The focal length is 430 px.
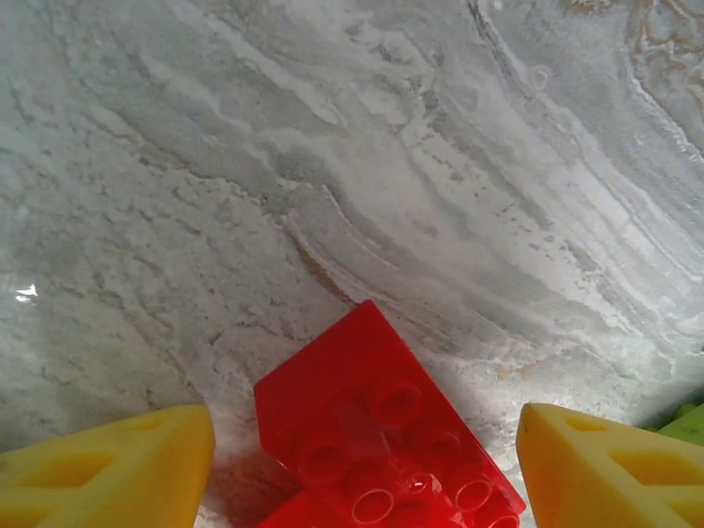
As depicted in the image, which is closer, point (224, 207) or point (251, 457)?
point (224, 207)

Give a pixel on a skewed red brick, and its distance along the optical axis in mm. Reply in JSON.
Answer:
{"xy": [329, 385], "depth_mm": 79}

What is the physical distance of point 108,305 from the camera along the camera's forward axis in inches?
3.07

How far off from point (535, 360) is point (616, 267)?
0.104 ft

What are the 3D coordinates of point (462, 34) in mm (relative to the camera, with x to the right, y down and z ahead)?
(20, -43, 80)

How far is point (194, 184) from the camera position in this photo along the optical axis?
0.247 ft

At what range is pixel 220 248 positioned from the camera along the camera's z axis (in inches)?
3.17

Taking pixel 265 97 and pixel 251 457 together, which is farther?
pixel 251 457

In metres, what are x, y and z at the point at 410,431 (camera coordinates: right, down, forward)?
(0.010, 0.032, 0.084)

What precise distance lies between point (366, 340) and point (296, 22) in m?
0.057

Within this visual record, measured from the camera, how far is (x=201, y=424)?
0.088 m

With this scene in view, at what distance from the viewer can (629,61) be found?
0.092 meters

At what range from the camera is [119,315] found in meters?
0.079

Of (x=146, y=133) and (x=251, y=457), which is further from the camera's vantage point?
(x=251, y=457)

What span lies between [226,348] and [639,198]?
0.339ft

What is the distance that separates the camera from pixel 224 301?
0.276 ft

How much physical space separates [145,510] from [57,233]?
47mm

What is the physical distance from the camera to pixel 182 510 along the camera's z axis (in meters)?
0.080
